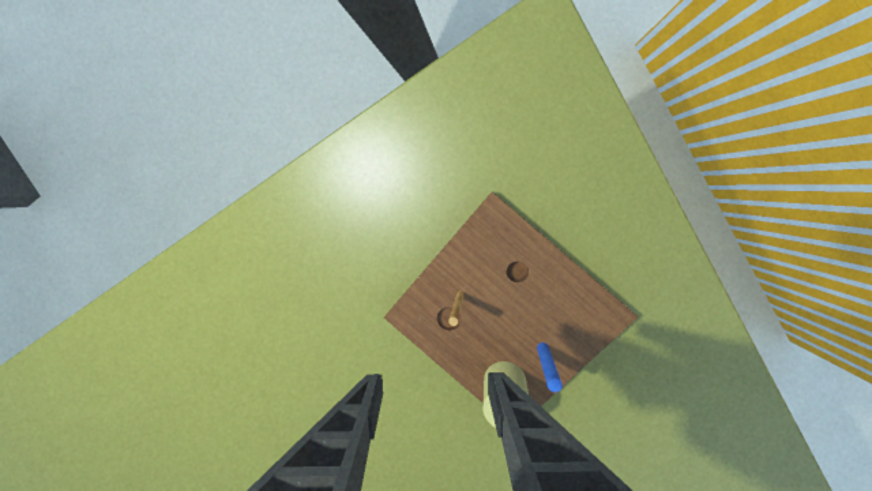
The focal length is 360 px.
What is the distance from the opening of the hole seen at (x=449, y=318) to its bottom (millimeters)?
Approximately 7 mm.

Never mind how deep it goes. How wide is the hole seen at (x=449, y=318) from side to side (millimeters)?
Approximately 21 mm.

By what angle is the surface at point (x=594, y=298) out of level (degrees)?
Approximately 0°.

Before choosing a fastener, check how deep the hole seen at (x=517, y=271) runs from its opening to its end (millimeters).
Approximately 10 mm.

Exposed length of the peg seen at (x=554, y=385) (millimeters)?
Approximately 56 mm.

